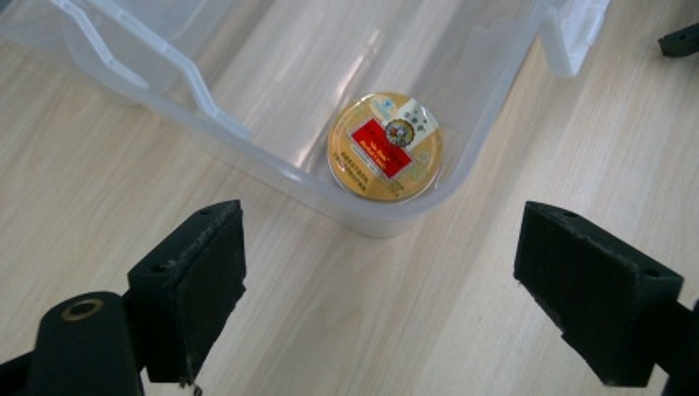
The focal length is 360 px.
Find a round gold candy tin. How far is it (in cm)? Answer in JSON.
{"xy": [384, 137], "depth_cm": 21.7}
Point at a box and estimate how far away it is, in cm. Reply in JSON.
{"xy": [251, 68], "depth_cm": 26.5}
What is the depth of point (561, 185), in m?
0.23
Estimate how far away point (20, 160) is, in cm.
25.5
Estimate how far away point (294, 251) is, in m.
0.23
